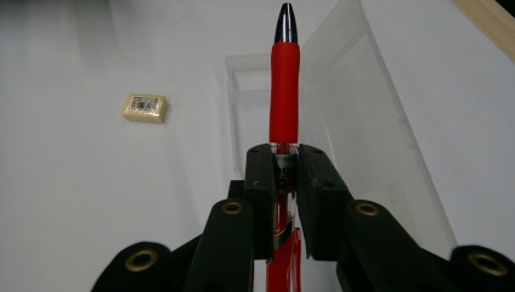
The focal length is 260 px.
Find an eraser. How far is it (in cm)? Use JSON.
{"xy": [145, 106], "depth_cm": 22.8}
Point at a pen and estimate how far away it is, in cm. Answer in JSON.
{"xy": [283, 268], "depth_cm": 8.9}
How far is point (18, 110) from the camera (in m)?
0.237
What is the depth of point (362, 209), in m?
0.070
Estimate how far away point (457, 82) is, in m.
0.263
